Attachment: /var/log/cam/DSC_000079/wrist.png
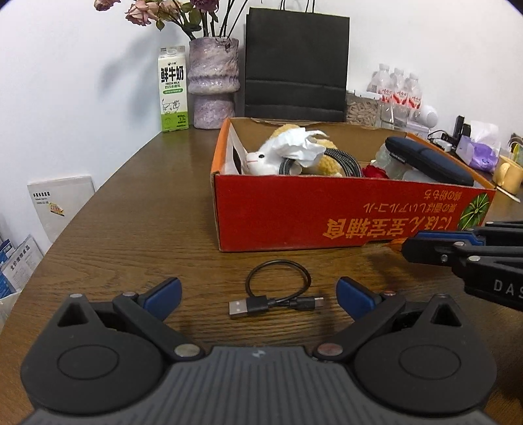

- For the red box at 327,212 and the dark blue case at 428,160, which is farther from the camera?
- The dark blue case
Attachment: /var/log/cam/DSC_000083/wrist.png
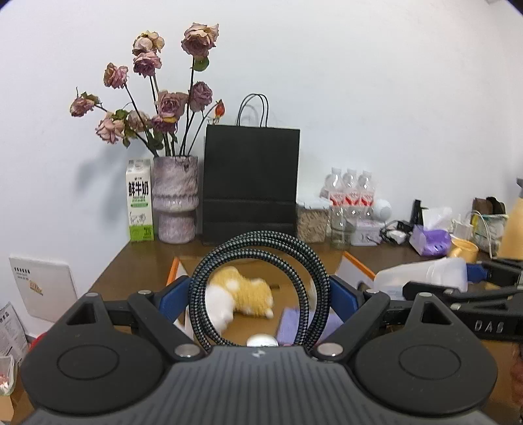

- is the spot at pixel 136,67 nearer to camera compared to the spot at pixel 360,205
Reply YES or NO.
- YES
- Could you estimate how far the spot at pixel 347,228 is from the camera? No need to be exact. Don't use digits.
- Twenty-eight inches
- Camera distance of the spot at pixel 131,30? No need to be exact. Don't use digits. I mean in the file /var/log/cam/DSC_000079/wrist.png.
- Nineteen inches
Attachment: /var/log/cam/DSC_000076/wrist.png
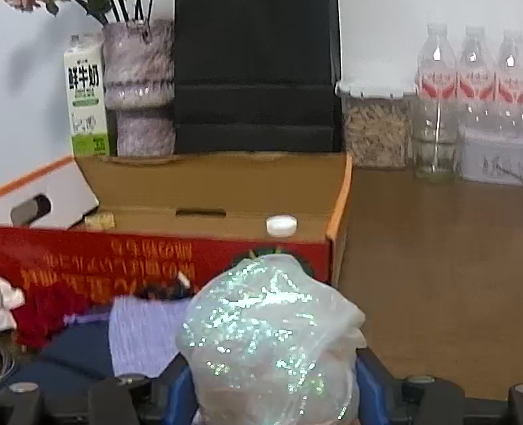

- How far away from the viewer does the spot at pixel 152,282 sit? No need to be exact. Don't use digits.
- Thirteen inches
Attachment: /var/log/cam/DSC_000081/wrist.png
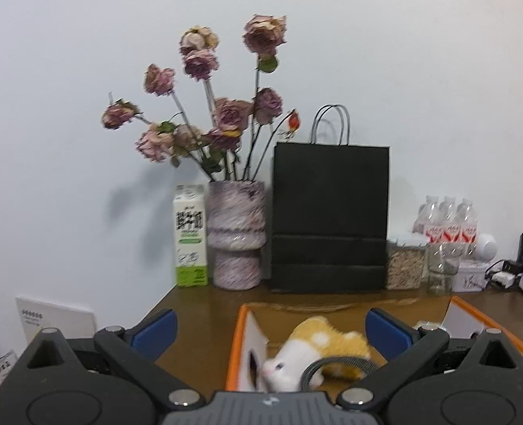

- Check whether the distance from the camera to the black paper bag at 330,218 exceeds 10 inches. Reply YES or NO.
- YES
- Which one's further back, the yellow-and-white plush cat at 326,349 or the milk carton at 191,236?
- The milk carton
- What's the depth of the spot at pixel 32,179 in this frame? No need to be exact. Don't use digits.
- Thirty-one inches
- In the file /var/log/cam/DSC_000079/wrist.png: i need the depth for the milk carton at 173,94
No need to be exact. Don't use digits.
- Twenty-one inches
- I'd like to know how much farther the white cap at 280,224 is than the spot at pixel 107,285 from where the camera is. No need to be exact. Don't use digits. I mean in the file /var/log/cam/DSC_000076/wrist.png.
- Six inches
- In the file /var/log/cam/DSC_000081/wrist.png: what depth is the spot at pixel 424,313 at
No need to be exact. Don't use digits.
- Fifteen inches
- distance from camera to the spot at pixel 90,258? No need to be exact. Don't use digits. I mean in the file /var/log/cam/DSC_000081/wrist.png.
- Thirty-one inches
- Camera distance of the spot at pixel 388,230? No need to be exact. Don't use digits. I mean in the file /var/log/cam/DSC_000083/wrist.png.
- Thirty-two inches
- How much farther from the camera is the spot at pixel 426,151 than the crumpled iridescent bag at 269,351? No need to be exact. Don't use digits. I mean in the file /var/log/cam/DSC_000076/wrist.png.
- Twenty-two inches
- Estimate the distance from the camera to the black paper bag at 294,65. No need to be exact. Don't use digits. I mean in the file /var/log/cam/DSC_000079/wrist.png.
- Twenty inches
